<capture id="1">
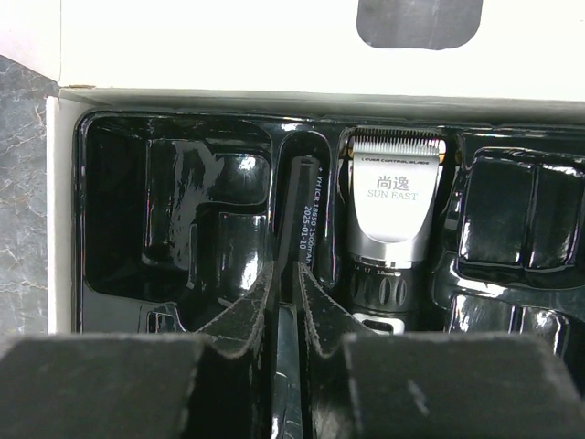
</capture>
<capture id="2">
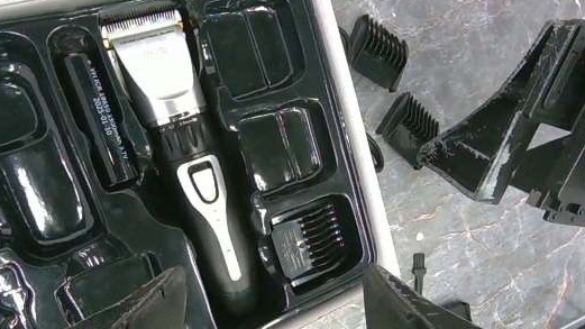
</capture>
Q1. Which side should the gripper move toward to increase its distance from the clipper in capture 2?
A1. right

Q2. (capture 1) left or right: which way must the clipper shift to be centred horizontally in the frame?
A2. left

